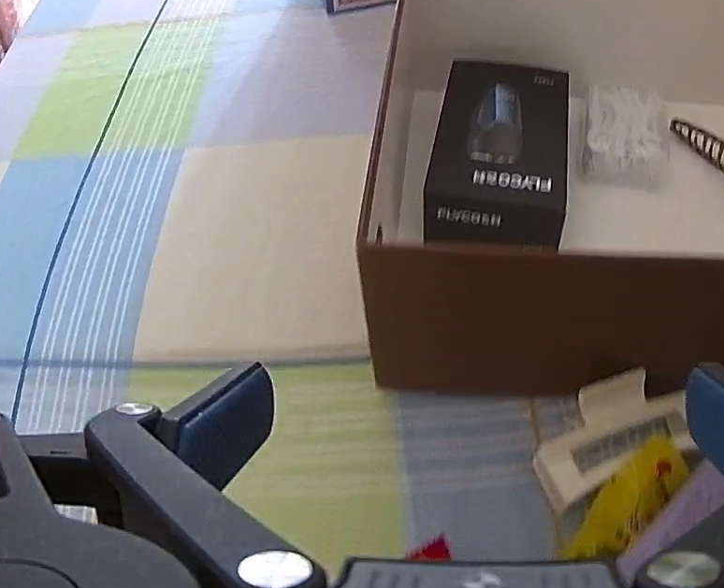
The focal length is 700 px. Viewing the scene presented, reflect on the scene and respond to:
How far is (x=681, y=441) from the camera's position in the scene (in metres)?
0.305

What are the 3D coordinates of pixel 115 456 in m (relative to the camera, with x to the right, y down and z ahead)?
(-0.033, 0.022, 0.088)

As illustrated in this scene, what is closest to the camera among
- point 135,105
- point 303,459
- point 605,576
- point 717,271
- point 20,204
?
point 605,576

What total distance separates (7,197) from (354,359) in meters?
0.297

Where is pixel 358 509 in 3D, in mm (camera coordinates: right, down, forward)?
(-4, 106, 333)

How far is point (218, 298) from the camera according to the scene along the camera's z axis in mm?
411

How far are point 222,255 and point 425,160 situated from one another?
145 mm

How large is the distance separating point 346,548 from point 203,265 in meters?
0.194

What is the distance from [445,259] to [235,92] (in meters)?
0.319

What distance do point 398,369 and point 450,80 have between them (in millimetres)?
203

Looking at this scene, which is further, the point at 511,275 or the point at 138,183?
the point at 138,183

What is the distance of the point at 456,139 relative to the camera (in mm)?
405

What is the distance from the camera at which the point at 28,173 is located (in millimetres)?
485

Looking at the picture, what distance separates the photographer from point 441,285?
280mm

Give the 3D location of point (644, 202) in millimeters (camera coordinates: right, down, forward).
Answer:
(182, -57, 421)

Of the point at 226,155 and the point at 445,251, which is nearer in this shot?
the point at 445,251

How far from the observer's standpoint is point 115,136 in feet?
1.642

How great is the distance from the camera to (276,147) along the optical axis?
481 millimetres

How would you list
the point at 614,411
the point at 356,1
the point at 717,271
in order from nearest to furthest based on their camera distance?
the point at 717,271 < the point at 614,411 < the point at 356,1

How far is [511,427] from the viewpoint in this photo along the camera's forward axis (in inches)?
13.77

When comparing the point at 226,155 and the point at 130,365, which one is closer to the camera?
the point at 130,365

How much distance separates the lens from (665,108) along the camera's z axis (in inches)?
17.76

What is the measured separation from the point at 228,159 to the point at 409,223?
14.4 cm
